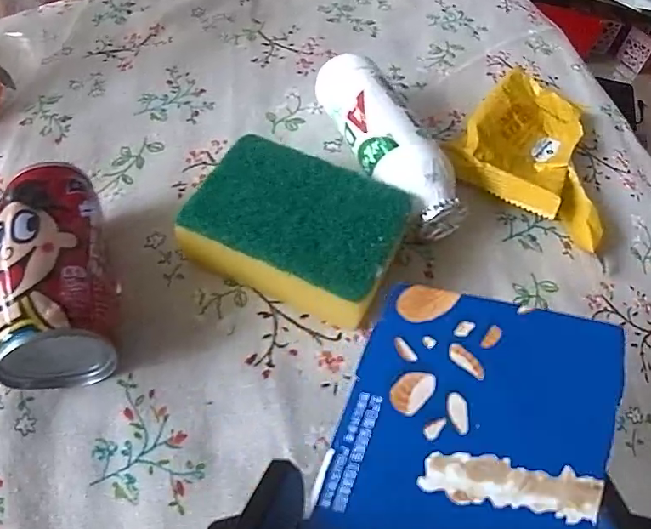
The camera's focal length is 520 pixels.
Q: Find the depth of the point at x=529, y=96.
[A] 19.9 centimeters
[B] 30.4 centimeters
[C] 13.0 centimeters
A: [B]
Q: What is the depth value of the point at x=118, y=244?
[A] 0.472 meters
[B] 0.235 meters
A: [B]
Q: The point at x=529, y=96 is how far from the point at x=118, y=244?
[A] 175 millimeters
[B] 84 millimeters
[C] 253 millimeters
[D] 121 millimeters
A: [C]
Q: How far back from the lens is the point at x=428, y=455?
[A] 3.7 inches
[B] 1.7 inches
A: [A]
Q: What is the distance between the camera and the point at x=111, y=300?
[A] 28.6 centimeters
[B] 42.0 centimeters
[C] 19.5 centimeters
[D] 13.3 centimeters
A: [C]
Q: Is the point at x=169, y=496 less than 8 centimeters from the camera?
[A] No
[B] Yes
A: [A]
